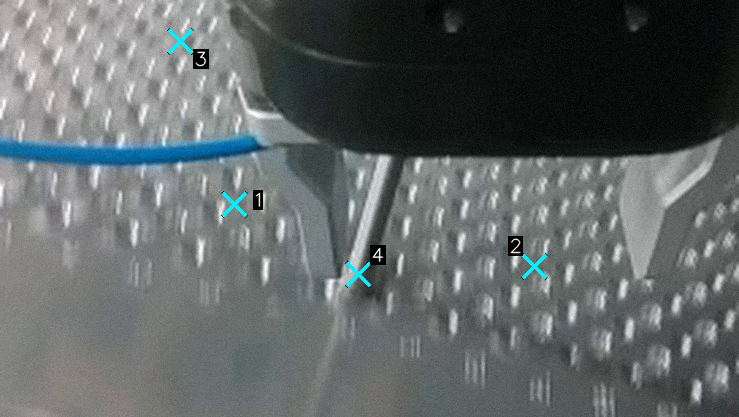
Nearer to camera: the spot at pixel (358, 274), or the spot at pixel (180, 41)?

the spot at pixel (358, 274)

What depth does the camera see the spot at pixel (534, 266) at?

28.3 cm

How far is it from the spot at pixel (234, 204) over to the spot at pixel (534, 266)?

10.4 cm

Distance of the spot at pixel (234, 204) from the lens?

27.2 cm

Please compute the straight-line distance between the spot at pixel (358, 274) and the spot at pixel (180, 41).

14.9 cm

